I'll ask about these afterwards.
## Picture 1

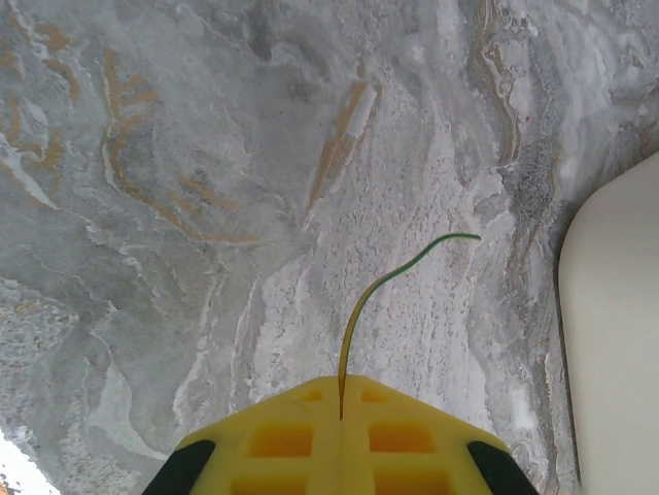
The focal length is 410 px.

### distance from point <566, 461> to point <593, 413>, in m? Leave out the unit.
0.060

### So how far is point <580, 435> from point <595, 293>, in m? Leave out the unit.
0.107

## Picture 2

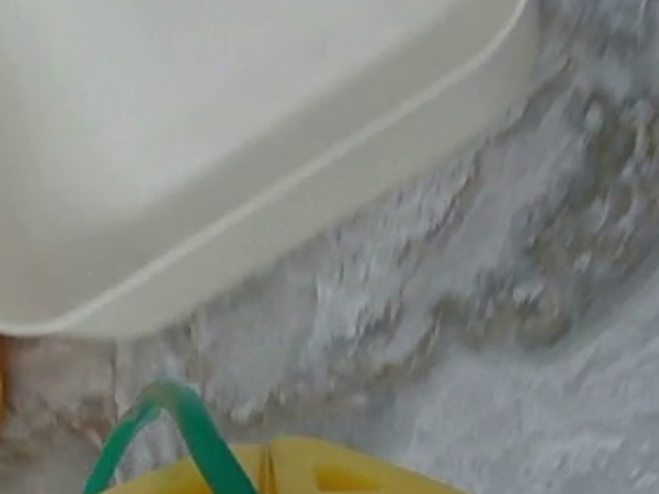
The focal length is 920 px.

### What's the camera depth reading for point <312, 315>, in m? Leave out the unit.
0.377

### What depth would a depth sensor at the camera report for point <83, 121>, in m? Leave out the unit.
0.430

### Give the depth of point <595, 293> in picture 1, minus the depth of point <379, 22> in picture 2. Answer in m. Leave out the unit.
-0.202

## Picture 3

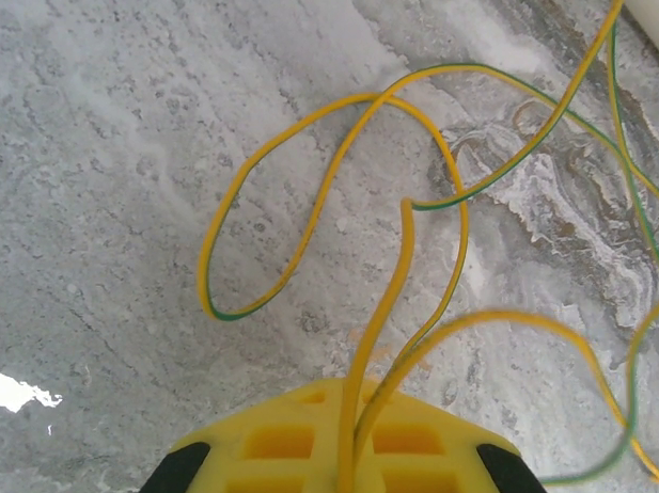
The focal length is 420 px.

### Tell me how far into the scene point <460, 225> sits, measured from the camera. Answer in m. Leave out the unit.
0.118

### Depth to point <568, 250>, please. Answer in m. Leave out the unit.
0.129

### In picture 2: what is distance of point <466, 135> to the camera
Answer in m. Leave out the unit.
0.355

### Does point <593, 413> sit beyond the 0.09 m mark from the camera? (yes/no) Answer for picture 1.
Yes

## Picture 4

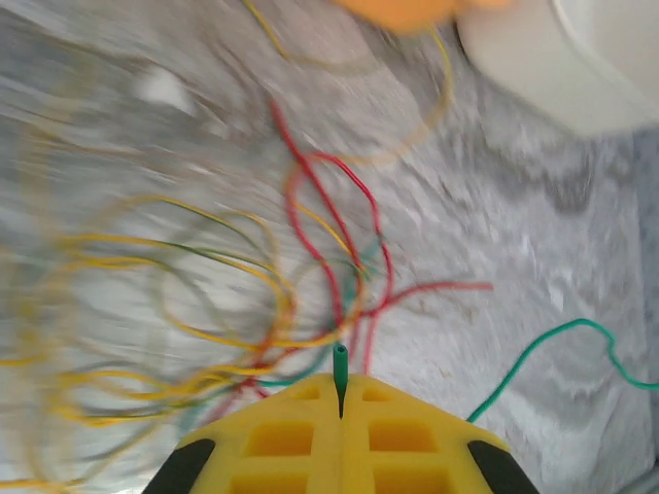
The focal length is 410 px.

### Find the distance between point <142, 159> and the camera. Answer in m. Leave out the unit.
0.172

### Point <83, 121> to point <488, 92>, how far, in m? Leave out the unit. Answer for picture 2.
0.203

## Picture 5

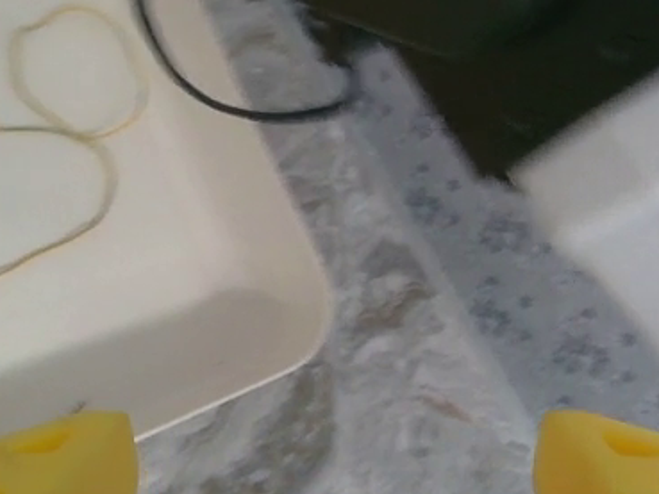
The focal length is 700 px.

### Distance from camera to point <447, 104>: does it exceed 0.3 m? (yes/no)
No

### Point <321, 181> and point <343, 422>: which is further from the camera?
point <321, 181>

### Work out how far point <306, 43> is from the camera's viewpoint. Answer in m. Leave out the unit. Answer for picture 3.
0.102

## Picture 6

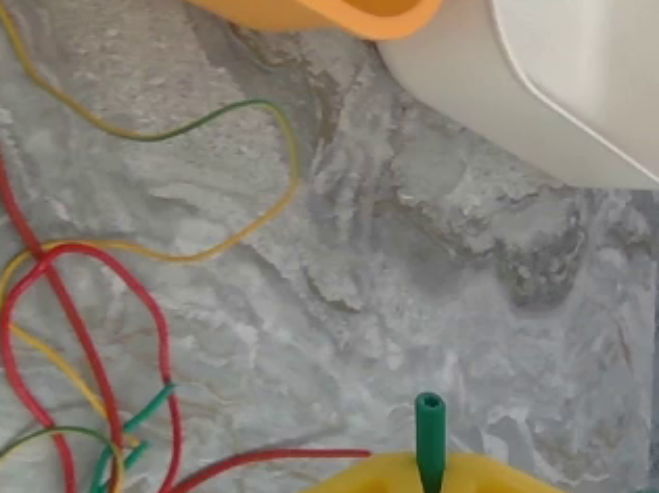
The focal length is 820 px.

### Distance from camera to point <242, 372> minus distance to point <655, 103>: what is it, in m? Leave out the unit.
-0.183

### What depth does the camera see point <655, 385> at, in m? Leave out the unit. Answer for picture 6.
0.690

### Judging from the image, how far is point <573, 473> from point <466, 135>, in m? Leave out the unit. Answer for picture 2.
0.126

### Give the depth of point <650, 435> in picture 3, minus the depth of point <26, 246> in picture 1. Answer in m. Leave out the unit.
0.042

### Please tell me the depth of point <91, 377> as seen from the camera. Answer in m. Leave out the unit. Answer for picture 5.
0.395

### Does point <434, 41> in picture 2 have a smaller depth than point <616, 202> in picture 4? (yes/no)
Yes

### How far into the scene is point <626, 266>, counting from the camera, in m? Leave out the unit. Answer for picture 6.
0.589

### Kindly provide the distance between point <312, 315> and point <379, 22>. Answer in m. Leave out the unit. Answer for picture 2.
0.129

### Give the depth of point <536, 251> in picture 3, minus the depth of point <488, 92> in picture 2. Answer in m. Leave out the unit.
-0.200

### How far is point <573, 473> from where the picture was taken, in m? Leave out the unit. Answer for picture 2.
0.334

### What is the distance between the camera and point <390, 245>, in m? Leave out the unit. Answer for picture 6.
0.389

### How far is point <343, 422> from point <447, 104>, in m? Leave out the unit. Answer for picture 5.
0.364

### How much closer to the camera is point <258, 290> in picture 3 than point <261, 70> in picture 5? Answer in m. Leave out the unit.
0.458

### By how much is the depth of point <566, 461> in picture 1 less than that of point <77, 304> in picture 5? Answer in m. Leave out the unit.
0.145

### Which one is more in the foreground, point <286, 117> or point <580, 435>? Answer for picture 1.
point <286, 117>

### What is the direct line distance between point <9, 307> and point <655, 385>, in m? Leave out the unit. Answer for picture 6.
0.585

